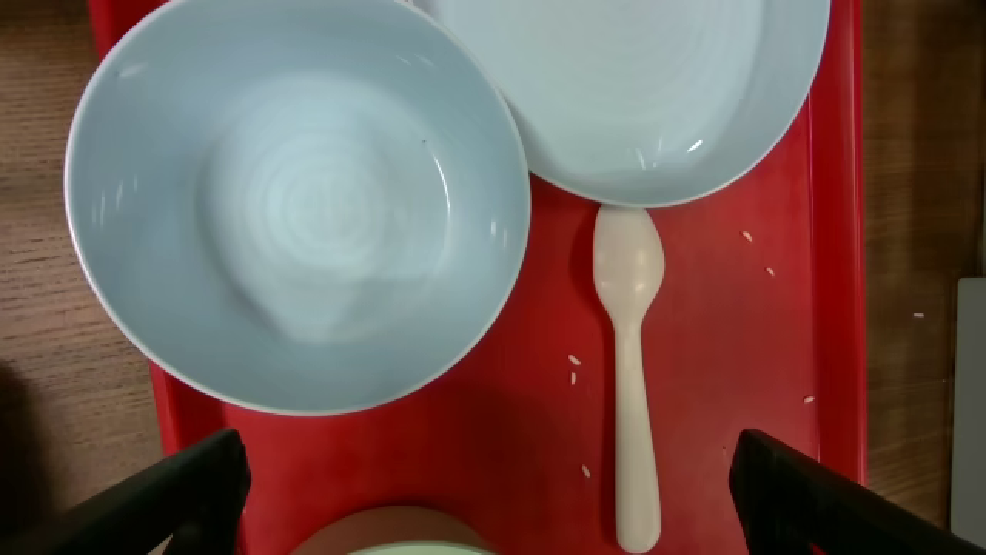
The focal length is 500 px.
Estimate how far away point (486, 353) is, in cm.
20.2
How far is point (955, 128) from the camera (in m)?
0.275
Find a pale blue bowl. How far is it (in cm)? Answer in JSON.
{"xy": [293, 201], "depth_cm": 17.6}
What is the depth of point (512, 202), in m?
0.155
